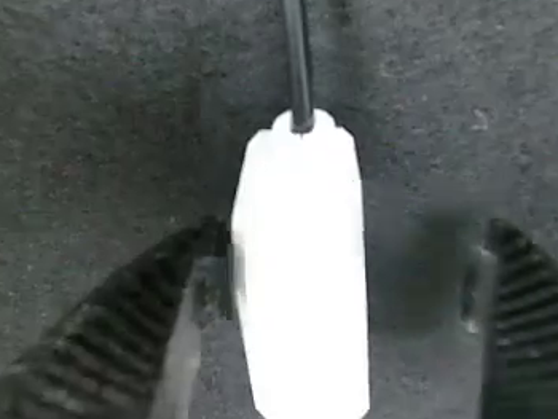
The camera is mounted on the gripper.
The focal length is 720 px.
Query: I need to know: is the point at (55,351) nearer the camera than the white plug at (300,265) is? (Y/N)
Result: Y
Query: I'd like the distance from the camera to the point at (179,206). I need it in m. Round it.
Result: 0.15 meters
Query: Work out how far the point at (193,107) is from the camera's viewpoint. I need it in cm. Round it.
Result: 13 centimeters
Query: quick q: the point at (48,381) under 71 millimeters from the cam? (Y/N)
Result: N
